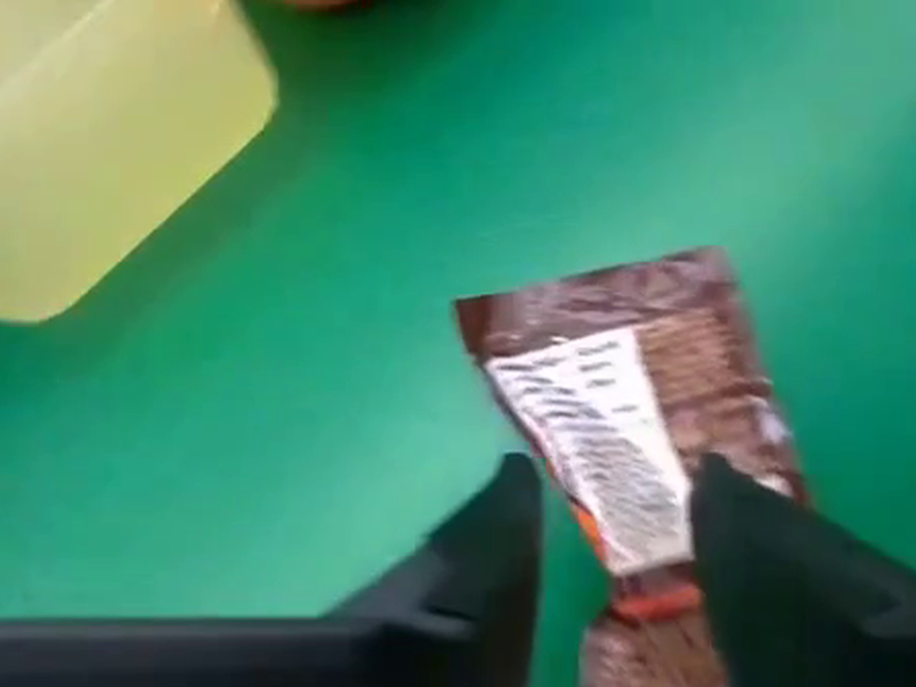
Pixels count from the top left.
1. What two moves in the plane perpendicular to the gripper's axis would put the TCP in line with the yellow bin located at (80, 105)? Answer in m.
0.122 metres to the left / 0.062 metres up
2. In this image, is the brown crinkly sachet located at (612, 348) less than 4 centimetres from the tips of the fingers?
no
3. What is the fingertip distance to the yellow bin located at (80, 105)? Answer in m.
0.154 metres
